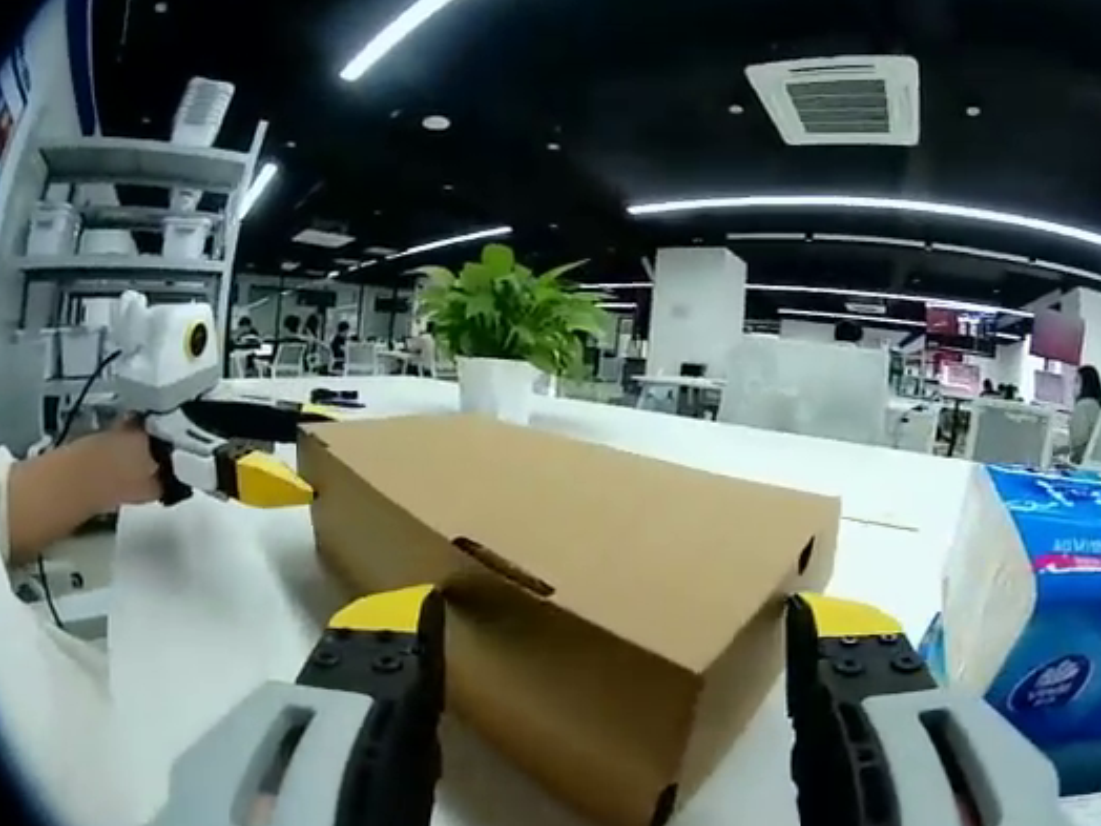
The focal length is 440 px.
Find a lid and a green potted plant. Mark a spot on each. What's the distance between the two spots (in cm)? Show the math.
Lid: at (665, 553), depth: about 11.5 cm
Green potted plant: at (511, 326), depth: about 74.9 cm
Gap across the image: about 23.9 cm
Depth gap = 74.9 - 11.5 = 63.4 cm
Total distance = sqrt(gap across the image^2 + depth gap^2) = sqrt(23.9^2 + 63.4^2) = 67.8 cm
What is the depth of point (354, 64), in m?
1.786
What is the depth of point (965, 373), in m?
2.497
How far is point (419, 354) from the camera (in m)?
4.679
